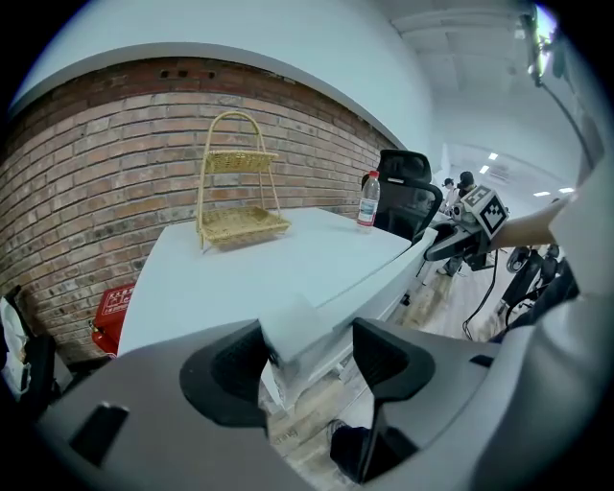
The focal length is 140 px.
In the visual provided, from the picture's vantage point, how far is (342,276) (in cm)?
28.2

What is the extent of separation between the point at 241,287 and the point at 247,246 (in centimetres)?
15.0

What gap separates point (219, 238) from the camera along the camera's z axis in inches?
10.73

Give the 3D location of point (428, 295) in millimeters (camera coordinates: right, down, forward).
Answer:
(1315, 537, 1301)

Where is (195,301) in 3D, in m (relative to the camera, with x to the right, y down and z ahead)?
(-0.175, 0.083, 0.182)

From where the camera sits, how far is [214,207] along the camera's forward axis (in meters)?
0.558

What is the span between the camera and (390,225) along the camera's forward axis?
87.7 cm

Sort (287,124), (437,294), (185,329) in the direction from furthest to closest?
(437,294) → (287,124) → (185,329)

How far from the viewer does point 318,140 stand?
733mm

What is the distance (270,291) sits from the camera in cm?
22.8

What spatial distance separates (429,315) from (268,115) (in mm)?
1896

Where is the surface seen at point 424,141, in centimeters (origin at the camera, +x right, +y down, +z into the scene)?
(167.4, -154.5, 149.9)

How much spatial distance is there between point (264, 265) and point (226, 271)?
0.075 meters

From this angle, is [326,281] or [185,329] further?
[326,281]

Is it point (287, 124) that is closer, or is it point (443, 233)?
point (443, 233)

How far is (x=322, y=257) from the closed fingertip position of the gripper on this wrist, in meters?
0.236

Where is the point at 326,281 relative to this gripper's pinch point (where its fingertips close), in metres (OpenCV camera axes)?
(0.024, 0.010, 0.154)

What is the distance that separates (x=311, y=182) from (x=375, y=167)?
782mm

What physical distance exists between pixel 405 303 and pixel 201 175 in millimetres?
1637

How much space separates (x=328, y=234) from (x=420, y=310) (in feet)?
4.442

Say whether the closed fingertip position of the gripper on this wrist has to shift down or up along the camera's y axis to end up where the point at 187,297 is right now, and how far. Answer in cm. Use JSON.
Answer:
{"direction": "down", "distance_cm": 2.7}

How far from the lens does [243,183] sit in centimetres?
59.8

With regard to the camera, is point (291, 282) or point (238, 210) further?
point (238, 210)

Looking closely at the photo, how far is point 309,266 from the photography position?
1.002ft

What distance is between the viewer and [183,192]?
1.493 feet

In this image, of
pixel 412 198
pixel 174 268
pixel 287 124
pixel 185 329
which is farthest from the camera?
pixel 412 198

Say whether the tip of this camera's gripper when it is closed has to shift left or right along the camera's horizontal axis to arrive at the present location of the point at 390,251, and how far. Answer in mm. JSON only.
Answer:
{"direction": "right", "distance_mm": 241}
